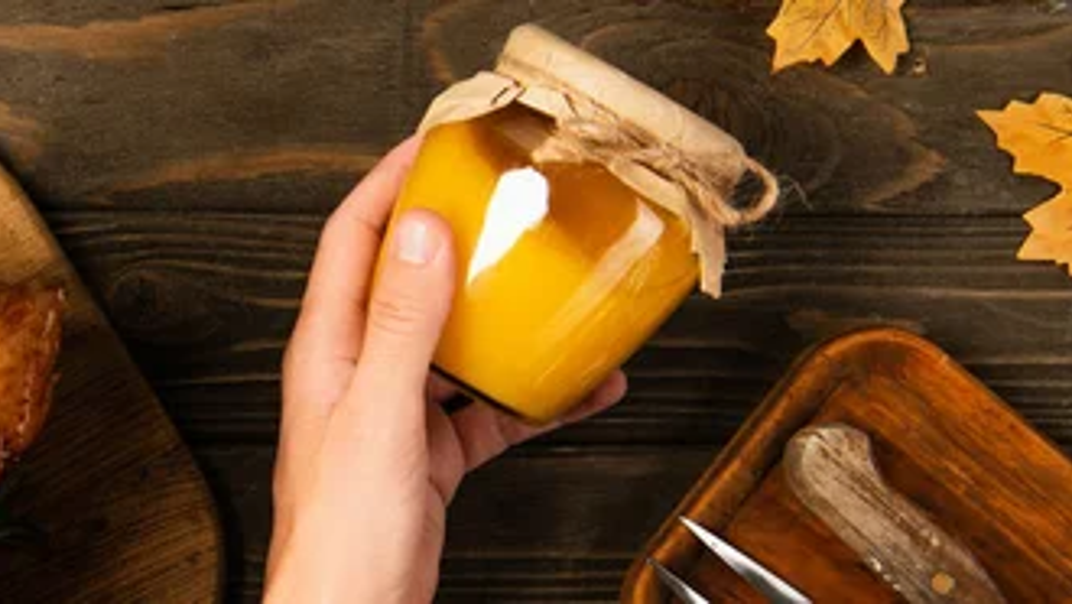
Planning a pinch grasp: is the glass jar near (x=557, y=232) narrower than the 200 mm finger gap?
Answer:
yes
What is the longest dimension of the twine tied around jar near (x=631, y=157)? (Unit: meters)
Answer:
about 0.097 m
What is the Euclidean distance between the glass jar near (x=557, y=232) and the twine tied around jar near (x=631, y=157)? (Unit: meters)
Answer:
about 0.037 m
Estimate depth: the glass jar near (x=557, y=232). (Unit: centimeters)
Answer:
about 89.6 cm
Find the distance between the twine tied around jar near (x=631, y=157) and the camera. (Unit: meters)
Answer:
about 0.872 m
